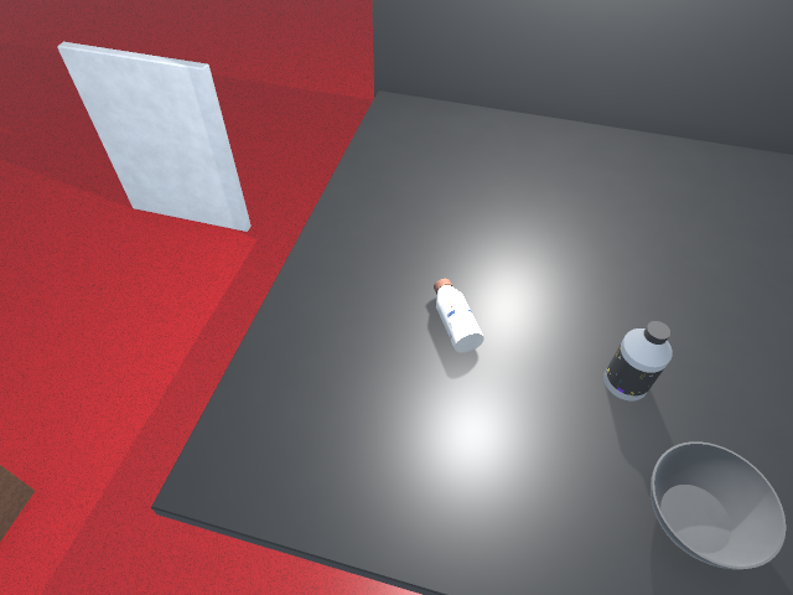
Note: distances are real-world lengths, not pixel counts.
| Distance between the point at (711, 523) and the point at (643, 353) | 9 inches |
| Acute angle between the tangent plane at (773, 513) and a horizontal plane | 74 deg |
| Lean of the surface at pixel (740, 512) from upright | 33 deg |
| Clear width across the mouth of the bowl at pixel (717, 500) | 6 inches |
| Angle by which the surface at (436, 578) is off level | 0 deg |
